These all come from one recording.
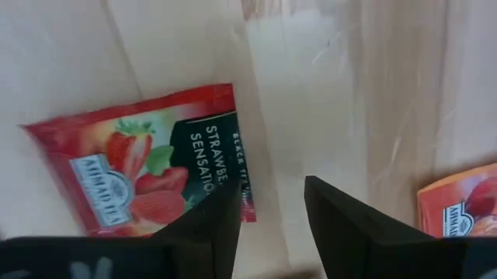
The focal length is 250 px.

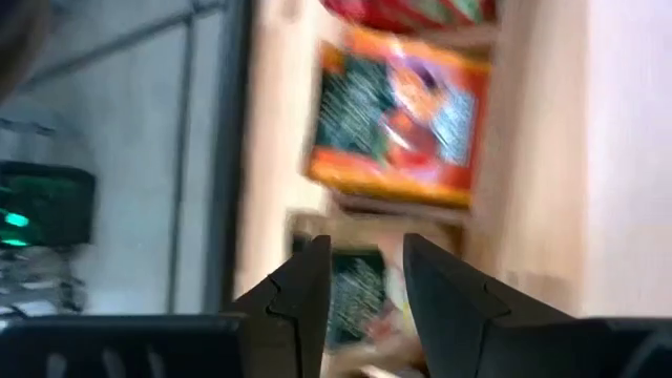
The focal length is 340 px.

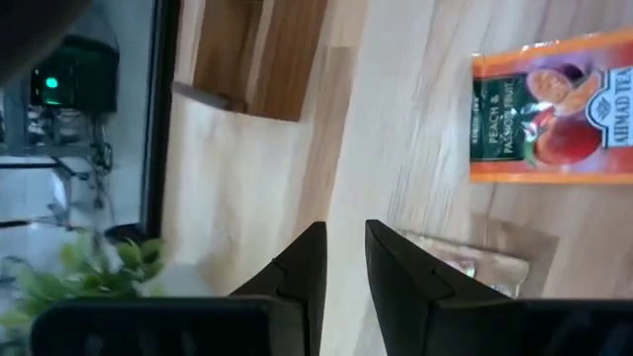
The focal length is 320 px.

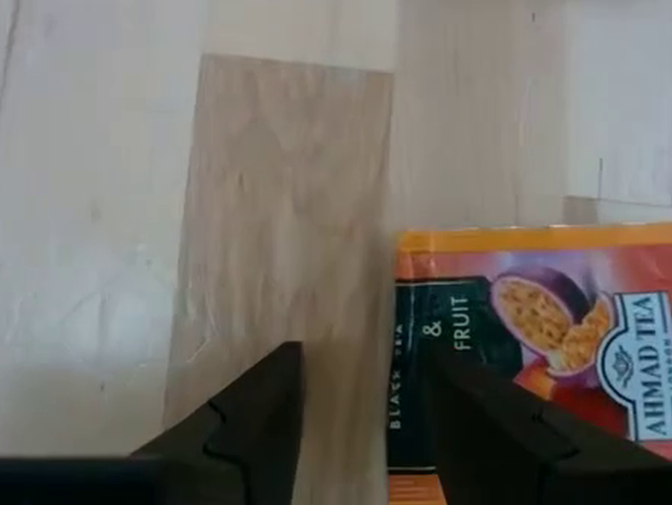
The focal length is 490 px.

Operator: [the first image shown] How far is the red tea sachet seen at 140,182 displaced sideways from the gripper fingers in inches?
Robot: left: 2.2 in
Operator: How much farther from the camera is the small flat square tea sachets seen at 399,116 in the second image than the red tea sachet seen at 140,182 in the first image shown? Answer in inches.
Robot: 1.5 in
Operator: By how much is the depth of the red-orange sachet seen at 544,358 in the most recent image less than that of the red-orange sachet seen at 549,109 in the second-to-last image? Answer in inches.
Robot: 1.5 in
